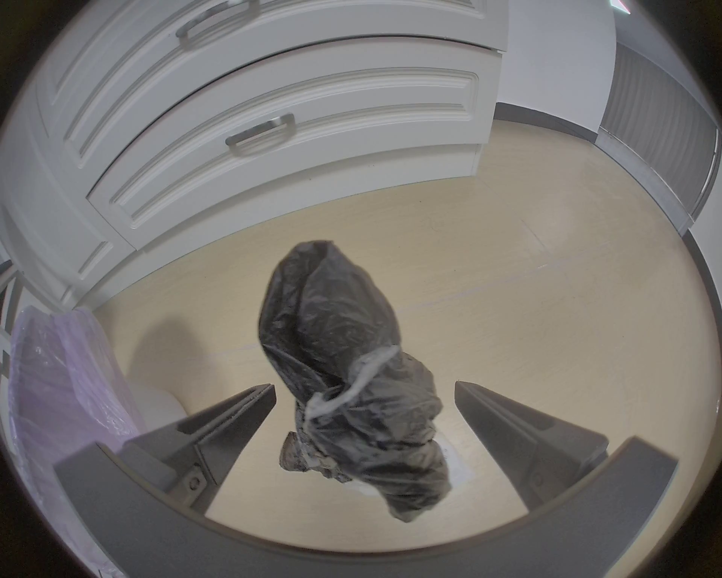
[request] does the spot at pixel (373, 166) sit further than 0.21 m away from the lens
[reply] Yes
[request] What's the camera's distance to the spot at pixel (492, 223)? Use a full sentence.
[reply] The spot at pixel (492, 223) lies at roughly 0.286 m from the camera.
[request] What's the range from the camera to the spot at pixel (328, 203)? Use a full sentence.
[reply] The distance from the camera to the spot at pixel (328, 203) is 0.360 m.
